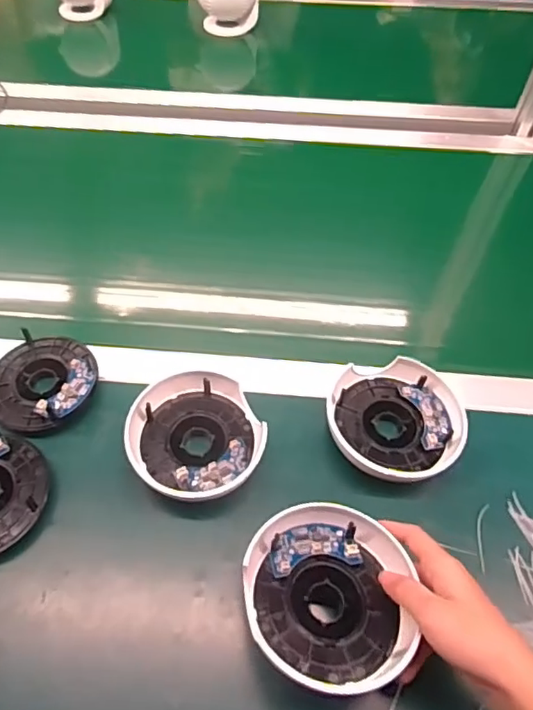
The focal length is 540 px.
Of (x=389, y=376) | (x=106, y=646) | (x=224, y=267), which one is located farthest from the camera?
(x=224, y=267)

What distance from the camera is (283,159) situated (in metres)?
1.90

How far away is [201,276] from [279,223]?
1.222 feet

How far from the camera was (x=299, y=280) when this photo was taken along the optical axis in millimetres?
2108

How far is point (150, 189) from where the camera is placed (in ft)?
6.30

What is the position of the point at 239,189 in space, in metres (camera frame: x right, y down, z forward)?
(-0.102, -0.616, 1.971)

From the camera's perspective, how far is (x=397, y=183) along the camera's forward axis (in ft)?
6.06

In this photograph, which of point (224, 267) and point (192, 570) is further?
point (224, 267)

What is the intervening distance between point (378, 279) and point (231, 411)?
1601 mm

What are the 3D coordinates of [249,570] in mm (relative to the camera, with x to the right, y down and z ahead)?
(-13, 148, 390)

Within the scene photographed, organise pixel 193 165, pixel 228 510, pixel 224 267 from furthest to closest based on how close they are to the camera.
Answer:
pixel 224 267 > pixel 193 165 > pixel 228 510

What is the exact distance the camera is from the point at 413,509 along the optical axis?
1.572 ft

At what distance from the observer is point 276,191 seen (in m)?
1.96

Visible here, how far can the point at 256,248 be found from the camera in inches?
81.78

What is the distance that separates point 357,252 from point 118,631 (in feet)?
5.77

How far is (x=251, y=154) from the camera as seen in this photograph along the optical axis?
189.4 centimetres

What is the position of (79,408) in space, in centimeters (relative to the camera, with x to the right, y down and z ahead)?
(-17.3, 4.8, 49.8)

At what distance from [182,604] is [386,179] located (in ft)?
5.59

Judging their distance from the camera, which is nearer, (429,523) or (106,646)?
(106,646)

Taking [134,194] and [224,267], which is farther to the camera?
[224,267]

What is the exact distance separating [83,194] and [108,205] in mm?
100

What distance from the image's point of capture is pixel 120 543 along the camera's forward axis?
446 millimetres

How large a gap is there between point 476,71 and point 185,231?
3.592ft
